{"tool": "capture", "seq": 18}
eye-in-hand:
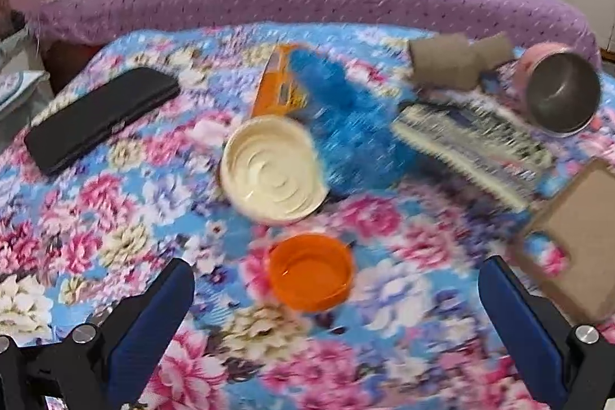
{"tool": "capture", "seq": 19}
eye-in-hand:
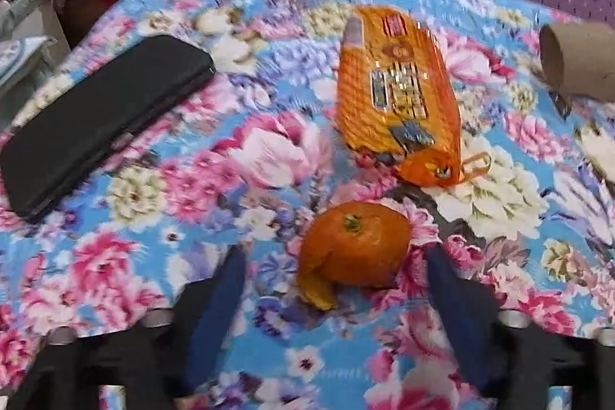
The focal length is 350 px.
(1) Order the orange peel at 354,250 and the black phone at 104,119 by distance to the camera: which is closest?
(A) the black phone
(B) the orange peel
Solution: B
